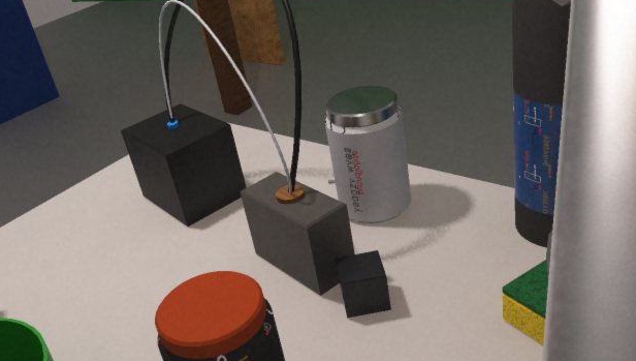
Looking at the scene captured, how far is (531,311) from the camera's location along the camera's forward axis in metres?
0.55

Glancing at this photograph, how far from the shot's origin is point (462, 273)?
0.65 m

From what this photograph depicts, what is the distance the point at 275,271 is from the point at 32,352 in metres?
0.25

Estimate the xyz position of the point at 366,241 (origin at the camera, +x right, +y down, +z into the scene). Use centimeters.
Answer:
(5.2, 6.7, 71.6)

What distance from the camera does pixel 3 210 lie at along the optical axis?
2.32 m

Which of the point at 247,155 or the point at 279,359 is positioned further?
the point at 247,155

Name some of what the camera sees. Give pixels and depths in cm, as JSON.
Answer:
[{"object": "block", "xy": [363, 283], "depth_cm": 59.6}, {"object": "jar", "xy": [226, 358], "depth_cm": 42.5}]

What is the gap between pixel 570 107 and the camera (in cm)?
26.7

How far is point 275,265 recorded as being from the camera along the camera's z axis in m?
0.70

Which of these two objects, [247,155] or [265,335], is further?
[247,155]

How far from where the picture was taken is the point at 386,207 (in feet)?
2.39

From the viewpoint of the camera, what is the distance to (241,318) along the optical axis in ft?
1.42

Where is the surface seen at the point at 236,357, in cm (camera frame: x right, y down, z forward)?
(-5.4, 11.6, 42.6)

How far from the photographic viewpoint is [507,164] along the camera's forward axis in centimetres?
203.1

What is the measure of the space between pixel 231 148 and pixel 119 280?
0.21 meters

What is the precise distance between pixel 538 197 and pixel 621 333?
43.3 centimetres

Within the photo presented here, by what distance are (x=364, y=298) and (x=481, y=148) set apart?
1.63m
